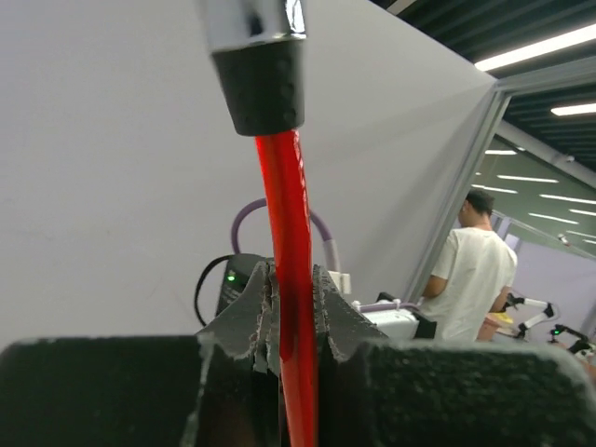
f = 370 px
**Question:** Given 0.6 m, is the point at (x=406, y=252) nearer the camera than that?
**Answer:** No.

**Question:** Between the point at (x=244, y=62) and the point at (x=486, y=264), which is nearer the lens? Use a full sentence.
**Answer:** Looking at the point at (x=486, y=264) and the point at (x=244, y=62), the camera sits closer to the point at (x=244, y=62).

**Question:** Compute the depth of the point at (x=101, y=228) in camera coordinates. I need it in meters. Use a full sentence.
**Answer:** The scene depth at the point at (x=101, y=228) is 0.669 m.

